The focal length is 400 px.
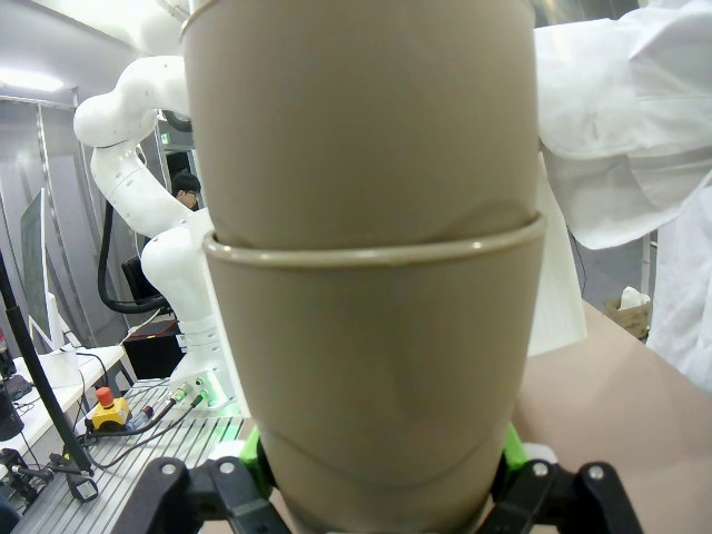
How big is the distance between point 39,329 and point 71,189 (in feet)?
10.781

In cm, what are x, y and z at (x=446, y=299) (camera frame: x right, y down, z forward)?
(1.4, 0.3, 6.1)

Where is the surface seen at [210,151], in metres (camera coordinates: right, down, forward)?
(-0.025, -0.022, 0.063)

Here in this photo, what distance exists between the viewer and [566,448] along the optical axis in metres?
0.355

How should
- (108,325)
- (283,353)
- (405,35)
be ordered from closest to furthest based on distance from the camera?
(405,35)
(283,353)
(108,325)

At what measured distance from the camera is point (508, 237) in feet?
0.207

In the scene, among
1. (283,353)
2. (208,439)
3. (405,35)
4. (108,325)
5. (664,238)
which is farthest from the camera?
(108,325)

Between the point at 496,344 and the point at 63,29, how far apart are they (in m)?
3.419

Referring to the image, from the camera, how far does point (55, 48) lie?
2.072 meters

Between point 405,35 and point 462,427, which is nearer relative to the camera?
point 405,35

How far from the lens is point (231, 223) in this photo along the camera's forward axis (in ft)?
0.214

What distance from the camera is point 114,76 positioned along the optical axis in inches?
121.73

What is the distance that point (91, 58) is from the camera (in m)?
2.526

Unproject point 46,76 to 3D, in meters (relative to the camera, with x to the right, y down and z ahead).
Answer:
(-2.754, -1.822, 2.397)

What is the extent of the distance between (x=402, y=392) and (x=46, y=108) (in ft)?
13.733

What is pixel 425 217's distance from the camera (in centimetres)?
5.7

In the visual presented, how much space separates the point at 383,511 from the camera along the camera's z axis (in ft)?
0.265

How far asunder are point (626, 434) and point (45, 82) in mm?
4300

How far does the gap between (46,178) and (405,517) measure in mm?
3990

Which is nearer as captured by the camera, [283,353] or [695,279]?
[283,353]

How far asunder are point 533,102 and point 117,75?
4370mm

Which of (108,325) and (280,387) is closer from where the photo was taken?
(280,387)

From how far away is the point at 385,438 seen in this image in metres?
0.071
